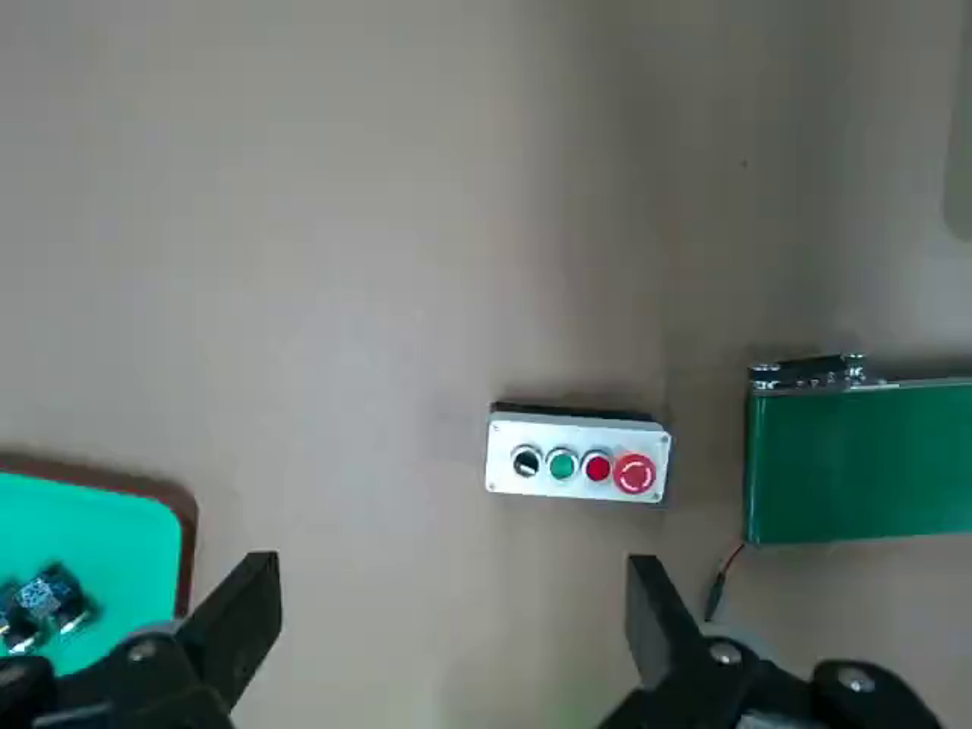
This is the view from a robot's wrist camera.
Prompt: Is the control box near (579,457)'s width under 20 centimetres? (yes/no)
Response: Yes

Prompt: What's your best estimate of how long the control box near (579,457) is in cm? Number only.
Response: 17.1

